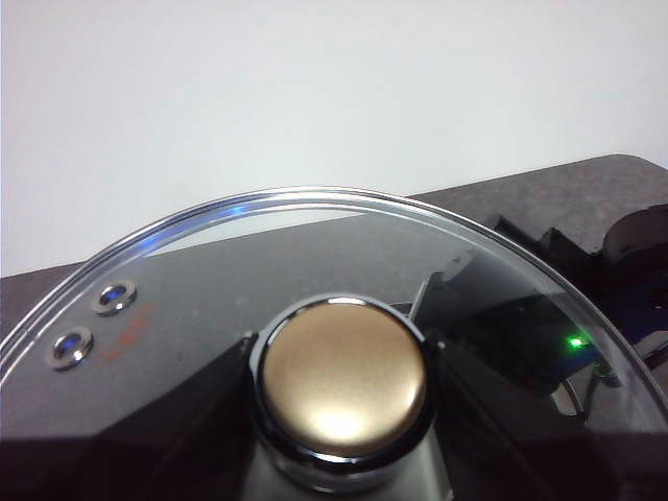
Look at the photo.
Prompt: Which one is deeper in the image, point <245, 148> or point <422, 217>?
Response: Point <245, 148>

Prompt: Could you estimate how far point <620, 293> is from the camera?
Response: 31.6 cm

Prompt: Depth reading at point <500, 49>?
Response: 84.0 cm

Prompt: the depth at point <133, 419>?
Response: 8.4 cm

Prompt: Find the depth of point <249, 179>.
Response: 84.4 cm

